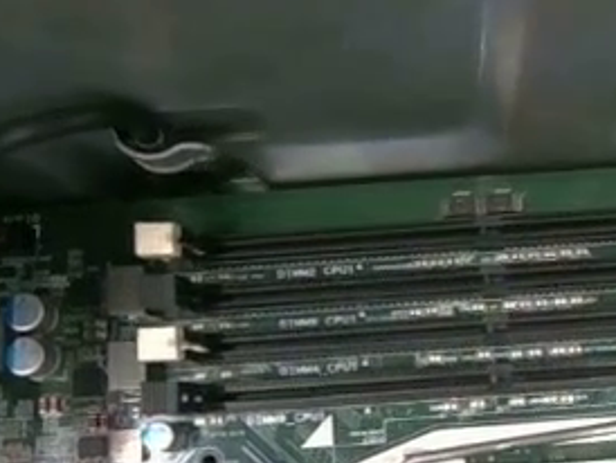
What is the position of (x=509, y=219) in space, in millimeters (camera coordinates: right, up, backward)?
(42, 3, -185)

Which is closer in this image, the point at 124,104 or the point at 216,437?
the point at 124,104

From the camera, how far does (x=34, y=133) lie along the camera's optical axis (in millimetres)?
159

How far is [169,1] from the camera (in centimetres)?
12.6

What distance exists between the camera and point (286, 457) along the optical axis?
18.4cm

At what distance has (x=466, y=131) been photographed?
0.573 ft

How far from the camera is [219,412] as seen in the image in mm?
186

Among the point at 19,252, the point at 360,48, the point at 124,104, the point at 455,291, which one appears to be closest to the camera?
the point at 360,48

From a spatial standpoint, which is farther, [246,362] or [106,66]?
[246,362]

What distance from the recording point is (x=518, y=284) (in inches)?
7.15

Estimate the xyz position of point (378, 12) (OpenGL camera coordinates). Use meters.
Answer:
(0.010, 0.031, -0.128)

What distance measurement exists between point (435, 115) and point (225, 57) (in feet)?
0.14

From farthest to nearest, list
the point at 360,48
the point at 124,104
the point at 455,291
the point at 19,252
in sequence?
the point at 19,252
the point at 455,291
the point at 124,104
the point at 360,48

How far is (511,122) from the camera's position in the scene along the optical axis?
16.9 centimetres

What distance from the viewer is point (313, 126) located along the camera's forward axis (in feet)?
0.57

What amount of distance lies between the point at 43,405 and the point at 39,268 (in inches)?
1.15

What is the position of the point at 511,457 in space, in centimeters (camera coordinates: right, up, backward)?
(4.1, -4.6, -17.3)

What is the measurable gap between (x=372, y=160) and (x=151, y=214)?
49 mm

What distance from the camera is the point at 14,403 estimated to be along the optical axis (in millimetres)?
196

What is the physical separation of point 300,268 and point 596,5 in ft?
0.29

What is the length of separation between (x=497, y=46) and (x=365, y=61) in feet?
0.07

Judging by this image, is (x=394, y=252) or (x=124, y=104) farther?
(x=394, y=252)

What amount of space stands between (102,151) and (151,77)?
33 millimetres
